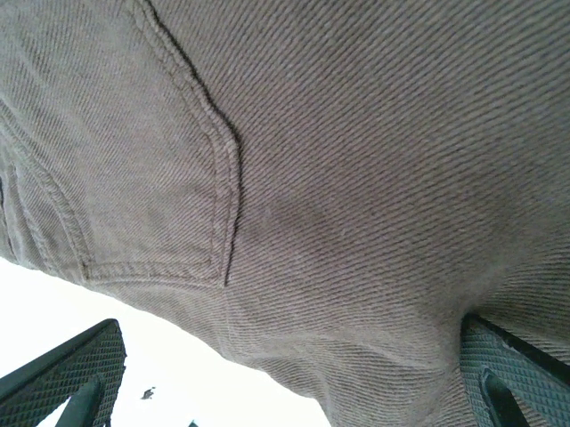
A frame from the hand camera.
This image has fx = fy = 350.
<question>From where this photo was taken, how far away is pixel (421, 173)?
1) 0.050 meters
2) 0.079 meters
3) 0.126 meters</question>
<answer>2</answer>
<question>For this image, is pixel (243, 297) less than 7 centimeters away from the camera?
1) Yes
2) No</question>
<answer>2</answer>
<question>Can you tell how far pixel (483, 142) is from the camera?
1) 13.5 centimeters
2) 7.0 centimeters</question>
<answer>2</answer>
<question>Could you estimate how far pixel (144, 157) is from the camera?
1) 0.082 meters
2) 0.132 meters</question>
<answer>2</answer>
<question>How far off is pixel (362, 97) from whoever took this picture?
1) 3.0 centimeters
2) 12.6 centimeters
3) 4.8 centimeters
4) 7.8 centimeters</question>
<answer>4</answer>
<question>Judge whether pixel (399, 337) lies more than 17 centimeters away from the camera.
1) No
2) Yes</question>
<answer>1</answer>
